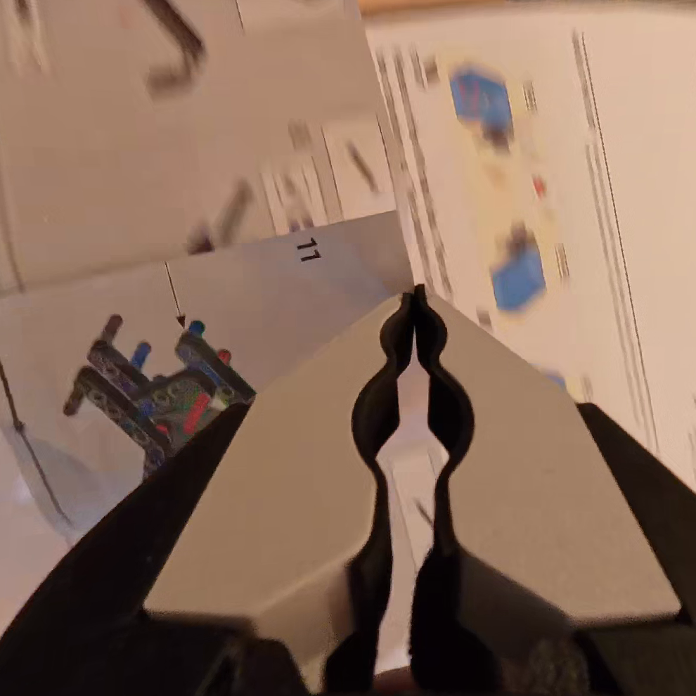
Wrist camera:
Please identify which of the spot at pixel x=407, y=388 and the spot at pixel x=293, y=513 is nearest the camera.
the spot at pixel x=293, y=513
Is the spot at pixel x=197, y=72 nearer to the camera than the spot at pixel x=128, y=512, or the other way round?
the spot at pixel x=128, y=512
The spot at pixel x=213, y=583: more than 100 millimeters from the lens or not? True or false?
false
How much distance separates the camera from the spot at pixel x=174, y=593, in millimeters?
approximately 68 millimeters
how far between the spot at pixel x=176, y=686 and the spot at pixel x=174, y=593
(Unit: millimeters)
approximately 11 millimeters
how far away is the spot at pixel x=176, y=686 from the camera in this shot
(Unit: millimeters)
approximately 59 millimeters
What's the spatial distance between the spot at pixel x=213, y=583 and the spot at pixel x=293, y=513, in millimeters?
approximately 13 millimeters
how far the spot at pixel x=407, y=388 from the spot at pixel x=128, y=512
(Unit: millimeters)
approximately 148 millimeters
